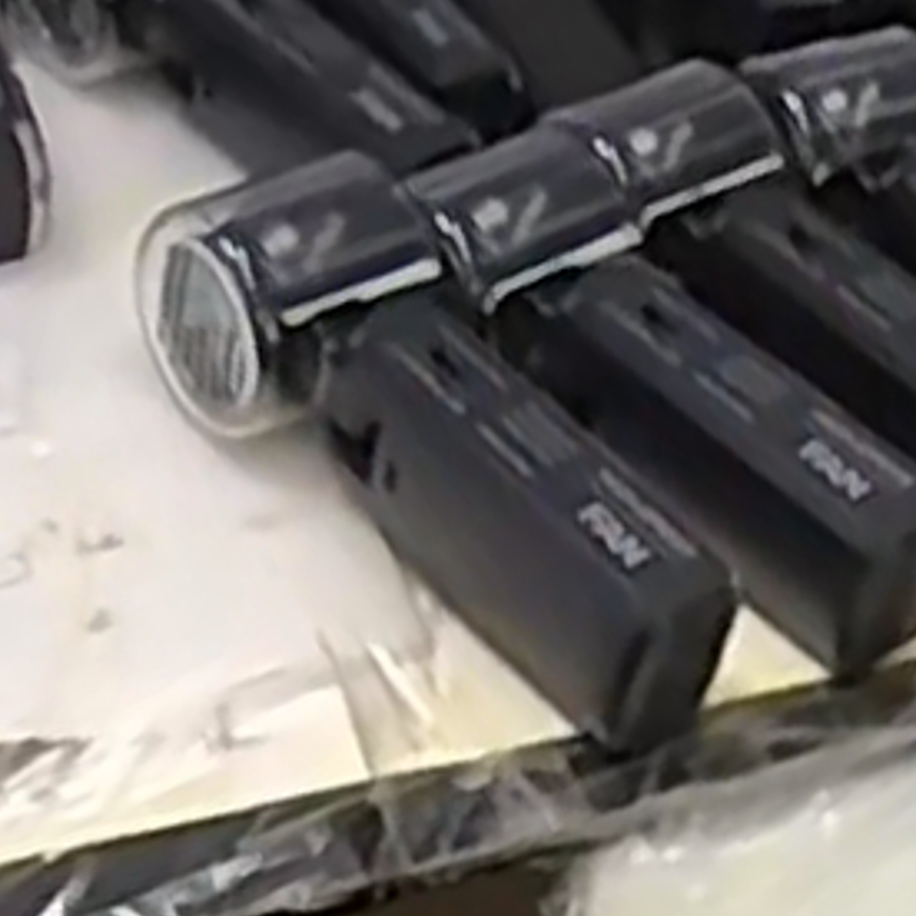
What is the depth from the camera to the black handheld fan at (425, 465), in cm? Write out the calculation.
Opposite edges: (173, 206), (692, 725)
Physical span parallel to the image plane ≈ 16.5 cm
Span in the image = √((692 − 173)² + (725 − 206)²) = 734 px
Focal length ≈ 2180 px
Depth = focal length × physical span ÷ span in the image = 2180 × 16.5 ÷ 734 = 49.0 cm
